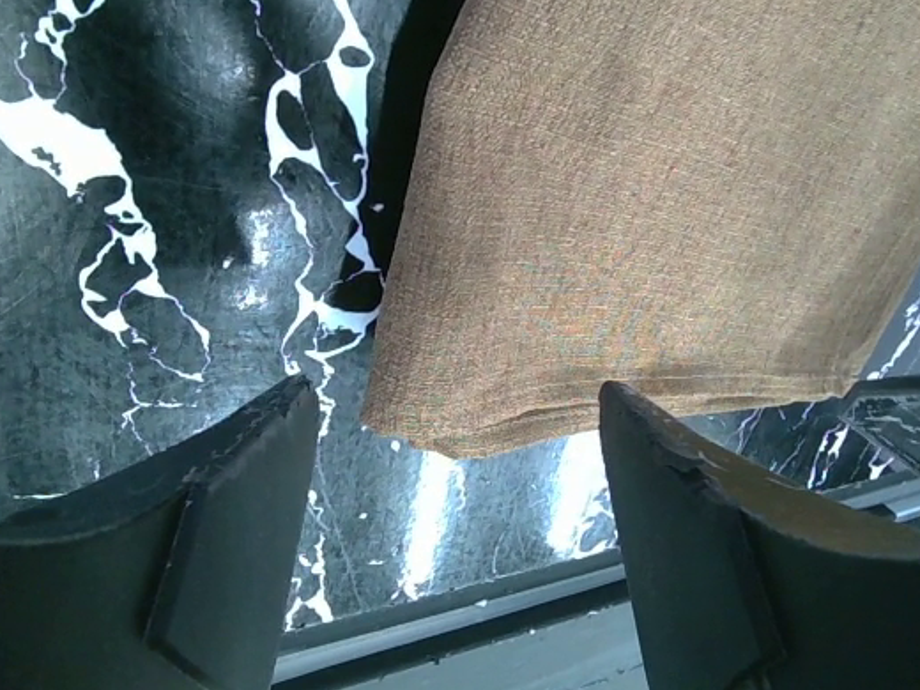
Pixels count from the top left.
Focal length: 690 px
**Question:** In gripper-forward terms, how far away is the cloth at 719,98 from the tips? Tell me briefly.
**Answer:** The gripper's remaining advance to be level with the cloth at 719,98 is 9.0 centimeters.

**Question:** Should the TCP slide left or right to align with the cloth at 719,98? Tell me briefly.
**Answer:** From the hand's current position, the cloth at 719,98 is to the right.

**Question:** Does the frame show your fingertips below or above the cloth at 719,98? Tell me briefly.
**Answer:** The fingertips appear below the cloth at 719,98 in the frame.

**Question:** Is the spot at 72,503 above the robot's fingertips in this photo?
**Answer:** No.

